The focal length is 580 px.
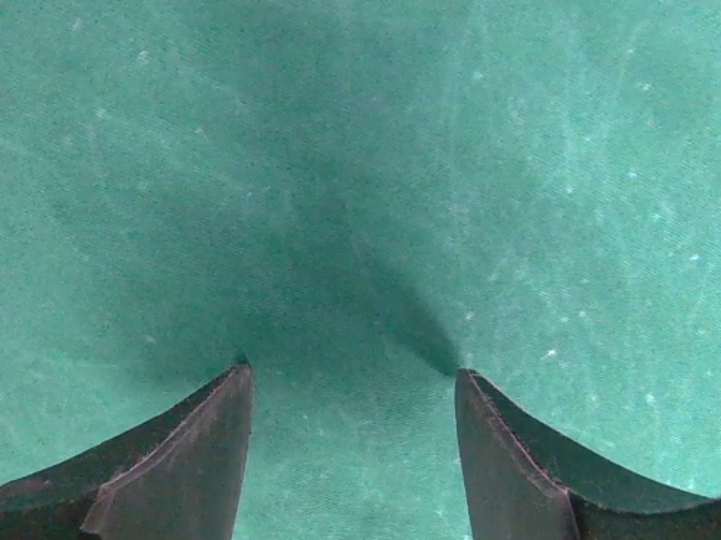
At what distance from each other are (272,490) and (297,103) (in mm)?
110

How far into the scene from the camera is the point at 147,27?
128 millimetres

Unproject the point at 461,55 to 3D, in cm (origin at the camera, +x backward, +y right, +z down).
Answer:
(-13.1, 2.3, -4.8)

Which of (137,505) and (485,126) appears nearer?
(137,505)

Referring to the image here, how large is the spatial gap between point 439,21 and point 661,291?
0.296ft

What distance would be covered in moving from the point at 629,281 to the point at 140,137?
0.417ft

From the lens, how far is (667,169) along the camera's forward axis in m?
0.14

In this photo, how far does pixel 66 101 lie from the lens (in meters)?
0.13

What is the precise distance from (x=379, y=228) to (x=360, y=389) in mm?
46

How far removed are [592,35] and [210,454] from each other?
0.399ft

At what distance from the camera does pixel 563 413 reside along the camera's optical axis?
163mm

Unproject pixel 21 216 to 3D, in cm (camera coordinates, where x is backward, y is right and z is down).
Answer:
(-14.0, -8.1, -1.3)

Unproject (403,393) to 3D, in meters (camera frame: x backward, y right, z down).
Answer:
(-0.159, 0.012, 0.035)

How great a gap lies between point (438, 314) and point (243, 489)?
0.08 m

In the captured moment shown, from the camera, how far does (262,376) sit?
0.16 meters

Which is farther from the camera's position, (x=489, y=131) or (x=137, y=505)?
(x=489, y=131)

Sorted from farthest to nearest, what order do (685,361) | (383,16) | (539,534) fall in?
(685,361) > (383,16) > (539,534)

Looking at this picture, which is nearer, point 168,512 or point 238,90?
point 168,512

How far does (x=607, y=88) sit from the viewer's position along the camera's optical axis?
13.4cm

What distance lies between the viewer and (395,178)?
0.458ft

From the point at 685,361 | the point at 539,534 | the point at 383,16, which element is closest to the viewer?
the point at 539,534

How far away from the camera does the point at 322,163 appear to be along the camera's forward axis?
138 millimetres

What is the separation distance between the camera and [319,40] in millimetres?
129
